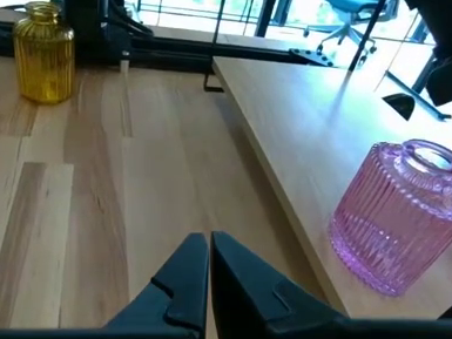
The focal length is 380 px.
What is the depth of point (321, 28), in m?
3.449
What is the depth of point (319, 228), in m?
0.266
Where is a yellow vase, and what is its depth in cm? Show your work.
Pixel: (42, 36)
Edge pixels: (41, 3), (47, 102)
Apparent size = √((47 − 41)² + (102 − 3)²) = 99 px
True size ≈ 10.0 cm
Depth = focal length × true size ÷ apparent size = 380 × 10.0 ÷ 99 = 38.4 cm
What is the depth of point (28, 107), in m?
0.411
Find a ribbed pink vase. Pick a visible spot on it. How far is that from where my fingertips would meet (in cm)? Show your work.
Where the fingertips would meet: pixel (208, 248), depth ≈ 10.9 cm
Ribbed pink vase: pixel (405, 208), depth ≈ 20.1 cm
Forward = object depth − fingertip depth = 20.1 − 10.9 = 9.2 cm
Right of the fingertips ≈ 11.3 cm
Down from the fingertips ≈ -0.5 cm
Total distance = √(forward² + right² + down²) = √(9.2² + 11.3² + (-0.5)²) = 14.6 cm
